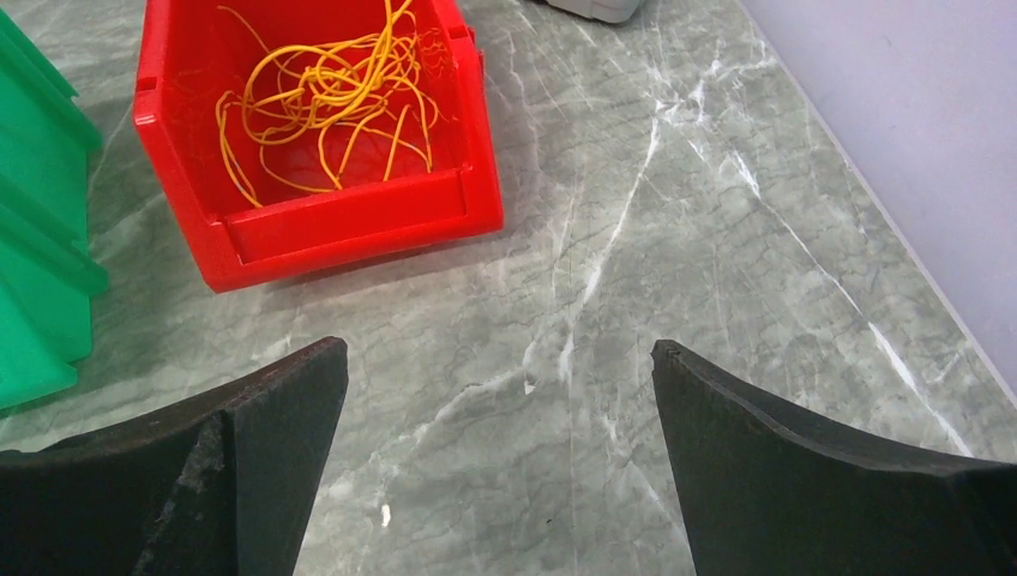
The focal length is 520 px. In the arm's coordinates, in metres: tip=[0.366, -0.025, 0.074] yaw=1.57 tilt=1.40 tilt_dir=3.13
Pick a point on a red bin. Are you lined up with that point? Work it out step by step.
Red bin: pixel (312, 233)
Going straight down, the gripper lands at: (502, 418)
Gap right in the picture: about -0.075 m
Gap up in the picture: about 0.062 m
Picture right, in the arm's axes = (cos(yaw), sin(yaw)) = (cos(1.57), sin(1.57)) = (0.001, 1.000)
Picture up, in the arm's axes = (-sin(yaw), cos(yaw)) = (-1.000, 0.001)
Move = gap right * picture right + gap up * picture up = -0.075 * (0.001, 1.000) + 0.062 * (-1.000, 0.001) = (-0.062, -0.075) m
New position = tip + move = (0.366, -0.025) + (-0.062, -0.075) = (0.304, -0.100) m
Distance to move = sqrt((-0.062)^2 + (-0.075)^2) = 0.097 m
Lined up (within 0.02 m)? 0.097 >= 0.02, so no
